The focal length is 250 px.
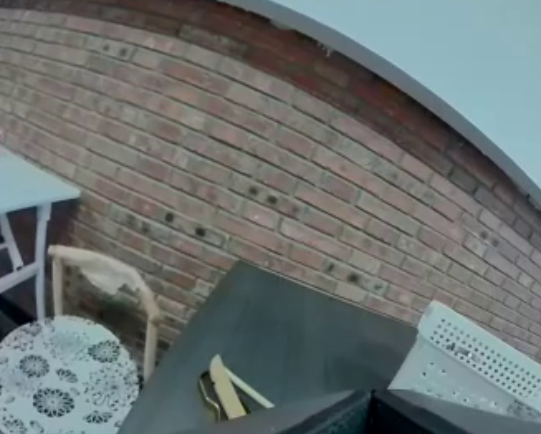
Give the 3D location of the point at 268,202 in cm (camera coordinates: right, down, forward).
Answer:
(-0.6, -4.2, 78.2)

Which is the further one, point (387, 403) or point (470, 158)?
point (470, 158)

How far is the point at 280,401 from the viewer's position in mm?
333

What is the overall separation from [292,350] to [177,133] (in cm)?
68.7

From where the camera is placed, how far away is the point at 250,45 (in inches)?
28.70

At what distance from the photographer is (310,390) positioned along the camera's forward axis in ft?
1.212

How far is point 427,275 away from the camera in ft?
2.418

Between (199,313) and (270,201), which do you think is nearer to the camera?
(199,313)

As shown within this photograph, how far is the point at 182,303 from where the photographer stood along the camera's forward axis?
0.872 metres

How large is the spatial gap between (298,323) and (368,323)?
0.866 feet

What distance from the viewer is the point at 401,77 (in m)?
0.576

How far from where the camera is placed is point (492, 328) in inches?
28.22

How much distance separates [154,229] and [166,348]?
452mm

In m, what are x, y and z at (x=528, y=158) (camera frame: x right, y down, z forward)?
(0.757, -0.235, 0.504)

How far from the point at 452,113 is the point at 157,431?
892 mm

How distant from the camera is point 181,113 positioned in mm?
785

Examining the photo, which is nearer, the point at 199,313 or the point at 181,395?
the point at 181,395

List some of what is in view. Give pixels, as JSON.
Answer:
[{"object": "hanger", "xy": [227, 388]}]
